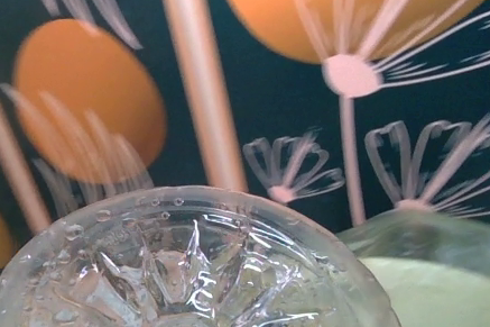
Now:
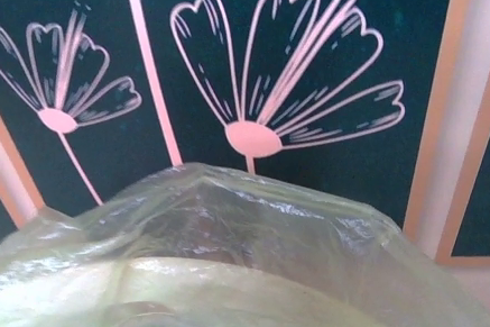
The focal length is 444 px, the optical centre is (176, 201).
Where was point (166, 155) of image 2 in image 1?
[350, 220]
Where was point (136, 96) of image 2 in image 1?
[338, 181]
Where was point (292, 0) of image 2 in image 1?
[447, 128]
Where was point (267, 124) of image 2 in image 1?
[427, 202]
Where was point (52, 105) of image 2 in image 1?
[280, 184]
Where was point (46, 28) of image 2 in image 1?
[288, 140]
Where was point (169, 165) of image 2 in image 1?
[353, 227]
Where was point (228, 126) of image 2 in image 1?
[398, 202]
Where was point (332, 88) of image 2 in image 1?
[474, 180]
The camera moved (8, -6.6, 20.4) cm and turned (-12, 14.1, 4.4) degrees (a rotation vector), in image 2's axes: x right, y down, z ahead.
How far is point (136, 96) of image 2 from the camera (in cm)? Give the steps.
Same point in image 1: (338, 181)
Lens distortion: small
Without the rotation = (338, 181) rotated by (12, -14.1, -4.4) degrees = (220, 81)
Shift in x = 220 - 136 = 84 px
Pixels from centre = 220 - 176 = 44 px
Depth = (focal length * move right - pixels from centre * move ahead) / shift = (444 * 8 - 44 * 20.4) / 84 = (3552 - 897.6) / 84 = 2654.4 / 84 = 31.6 cm
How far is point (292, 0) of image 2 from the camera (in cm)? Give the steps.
Same point in image 1: (447, 128)
Lens distortion: small
Without the rotation = (447, 128) rotated by (12, -14.1, -4.4) degrees = (316, 25)
Shift in y = 25 - 0 = 25 px
Pixels from centre = 25 - 201 = -176 px
Depth = (focal length * move down - pixels from centre * move ahead) / shift = (444 * (-6.6) - (-176) * 20.4) / 25 = (-2930.4 - (-3590.4)) / 25 = 660 / 25 = 26.4 cm
